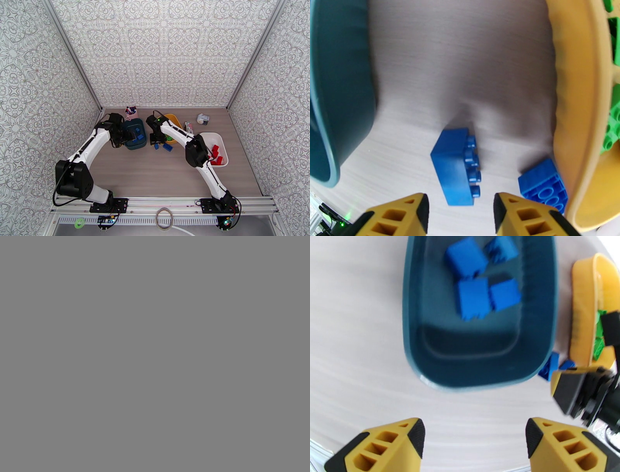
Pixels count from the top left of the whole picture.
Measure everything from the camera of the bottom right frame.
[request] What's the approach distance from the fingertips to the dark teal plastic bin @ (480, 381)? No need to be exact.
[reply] 3 in
